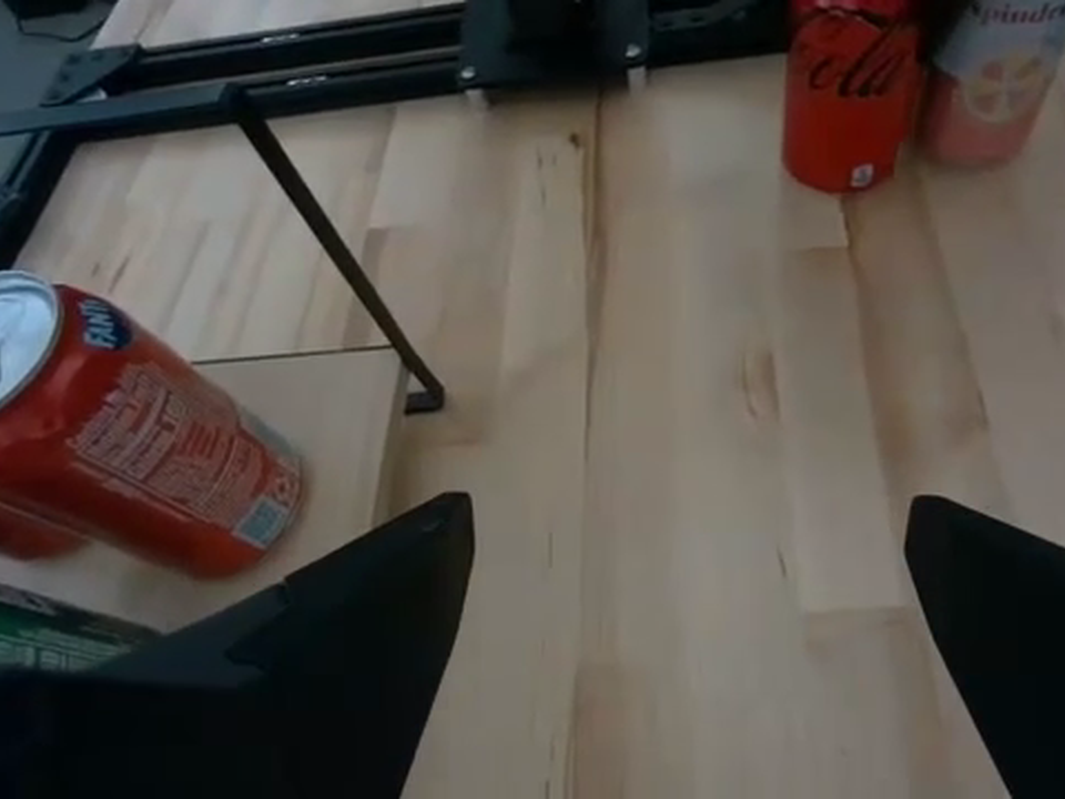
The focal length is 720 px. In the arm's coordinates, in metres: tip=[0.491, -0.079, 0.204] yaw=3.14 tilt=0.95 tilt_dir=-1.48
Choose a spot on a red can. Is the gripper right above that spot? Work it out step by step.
Red can: pixel (107, 433)
Going straight down, the gripper lands at: (733, 747)
Error right in the picture ≈ -0.172 m
Error up in the picture ≈ 0.065 m
Picture right, in the arm's axes = (cos(yaw), sin(yaw)) = (cos(3.14), sin(3.14)) = (-1.000, 0.002)
Picture up, in the arm's axes = (-sin(yaw), cos(yaw)) = (-0.002, -1.000)
Move = error right × picture right + error up × picture up = -0.172 × (-1.000, 0.002) + 0.065 × (-0.002, -1.000) = (0.172, -0.065) m
Goal = tip + move = (0.491, -0.079) + (0.172, -0.065) = (0.663, -0.144) m
Distance to move = √(0.172² + (-0.065)²) = 0.184 m
Lined up (within 0.02 m)? 0.184 ≥ 0.02, so no
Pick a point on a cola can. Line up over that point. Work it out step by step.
Cola can: pixel (855, 89)
Going straight down, the gripper lands at: (733, 747)
Error right in the picture ≈ 0.082 m
Error up in the picture ≈ 0.271 m
Picture right, in the arm's axes = (cos(yaw), sin(yaw)) = (cos(3.14), sin(3.14)) = (-1.000, 0.002)
Picture up, in the arm's axes = (-sin(yaw), cos(yaw)) = (-0.002, -1.000)
Move = error right × picture right + error up × picture up = 0.082 × (-1.000, 0.002) + 0.271 × (-0.002, -1.000) = (-0.083, -0.271) m
Goal = tip + move = (0.491, -0.079) + (-0.083, -0.271) = (0.408, -0.350) m
Distance to move = √((-0.083)² + (-0.271)²) = 0.283 m
Lined up before moving (within 0.02 m)? 0.283 ≥ 0.02, so no
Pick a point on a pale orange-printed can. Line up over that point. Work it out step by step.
Pale orange-printed can: pixel (1001, 81)
Going straight down, the gripper lands at: (733, 747)
Error right in the picture ≈ 0.151 m
Error up in the picture ≈ 0.270 m
Picture right, in the arm's axes = (cos(yaw), sin(yaw)) = (cos(3.14), sin(3.14)) = (-1.000, 0.002)
Picture up, in the arm's axes = (-sin(yaw), cos(yaw)) = (-0.002, -1.000)
Move = error right × picture right + error up × picture up = 0.151 × (-1.000, 0.002) + 0.270 × (-0.002, -1.000) = (-0.152, -0.270) m
Goal = tip + move = (0.491, -0.079) + (-0.152, -0.270) = (0.339, -0.349) m
Distance to move = √((-0.152)² + (-0.270)²) = 0.310 m
Lined up before moving (within 0.02 m)? 0.310 ≥ 0.02, so no
